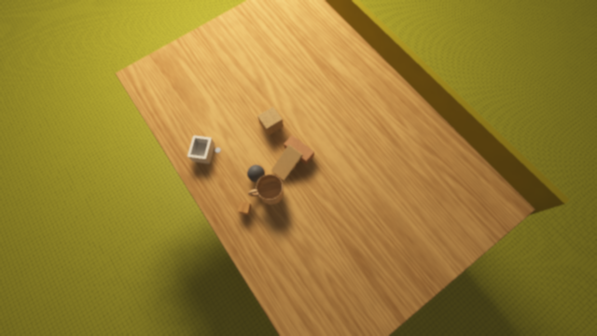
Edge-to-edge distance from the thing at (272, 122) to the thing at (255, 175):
0.119 meters
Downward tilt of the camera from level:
70 deg
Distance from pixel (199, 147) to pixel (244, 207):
0.269 meters
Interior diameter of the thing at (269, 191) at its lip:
0.077 meters
